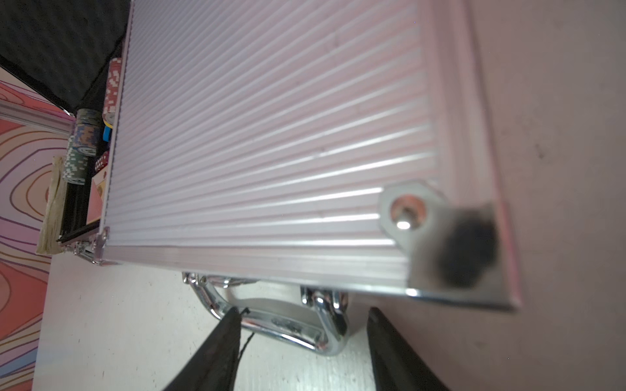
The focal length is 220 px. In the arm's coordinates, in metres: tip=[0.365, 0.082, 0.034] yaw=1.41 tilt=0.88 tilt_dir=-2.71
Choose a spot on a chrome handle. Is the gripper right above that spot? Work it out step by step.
Chrome handle: pixel (324, 340)
Going straight down, the gripper lands at: (318, 314)
Offset right in the picture ≈ -0.005 m (measured parallel to the ground, though from here the point appears right of the landing spot)
Offset up in the picture ≈ -0.015 m
Picture right, in the arm's axes = (cos(yaw), sin(yaw)) = (cos(1.41), sin(1.41)) = (0.160, 0.987)
Picture up, in the arm's axes = (-sin(yaw), cos(yaw)) = (-0.987, 0.160)
Move = offset right * picture right + offset up * picture up = -0.005 * (0.160, 0.987) + (-0.015) * (-0.987, 0.160) = (0.014, -0.007) m
Target = tip + move = (0.365, 0.082) + (0.014, -0.007) = (0.379, 0.075) m
Distance to move = sqrt(0.014^2 + (-0.007)^2) = 0.016 m
Lined up (within 0.02 m)? 0.016 < 0.02, so yes
